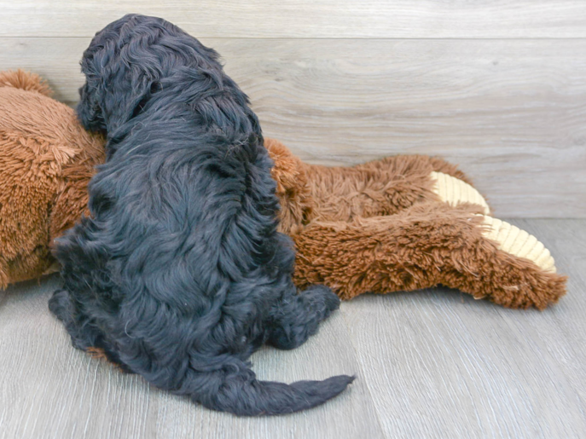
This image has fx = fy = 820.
(1) Would you say the surface at (337, 154) or the black curly-haired puppy is farther from the camera?
Solution: surface at (337, 154)
(2) Would you say the surface at (441, 343) or the surface at (370, 193) is farther from the camera?
Solution: surface at (370, 193)
(3) Taking 30 cm as the threshold, is the surface at (385, 309) beyond it from the camera? Write 1 for yes and 0 for no.
Solution: 1
(4) How far off is the surface at (337, 154) from the black curly-haired puppy at (182, 229) (cm)? Number only.
Solution: 26.8
